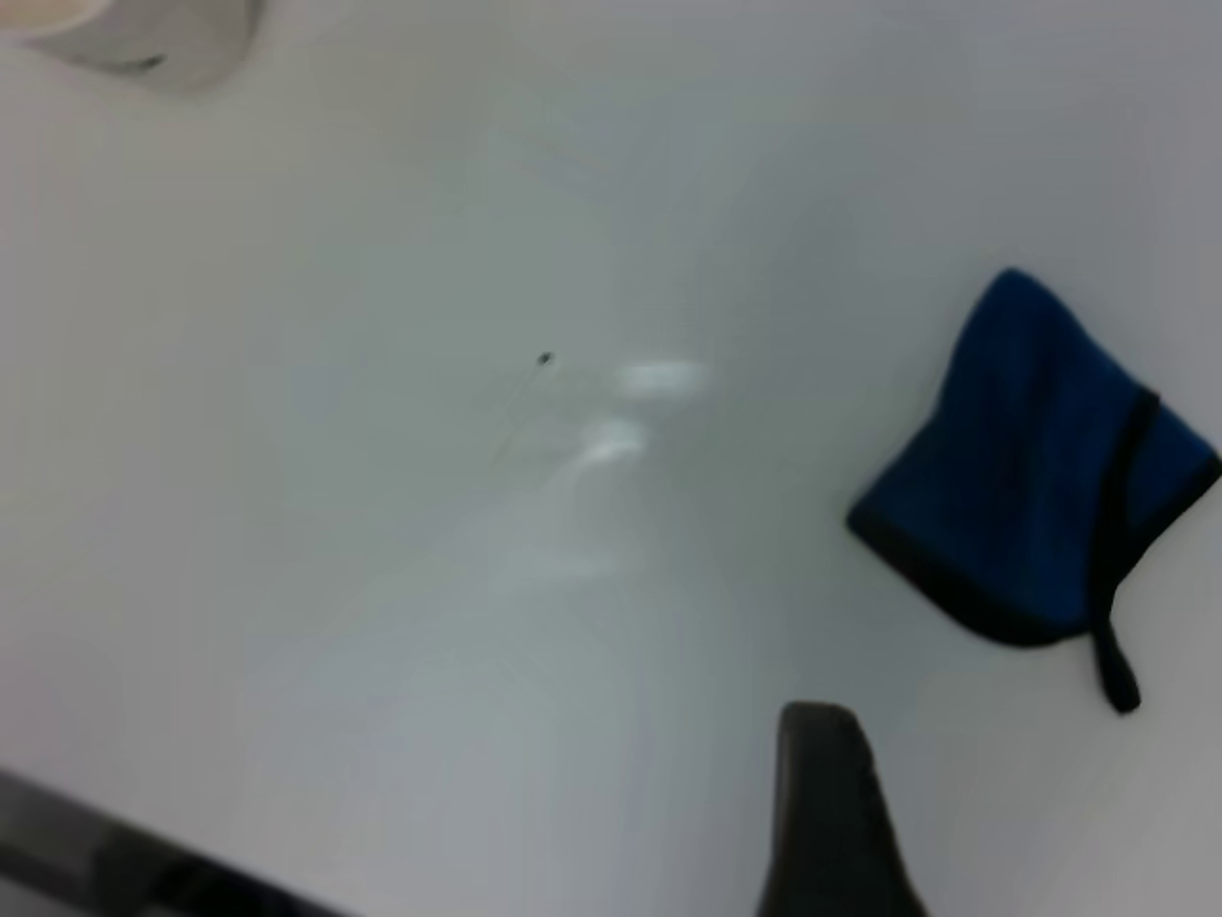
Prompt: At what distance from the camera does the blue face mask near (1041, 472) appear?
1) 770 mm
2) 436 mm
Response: 2

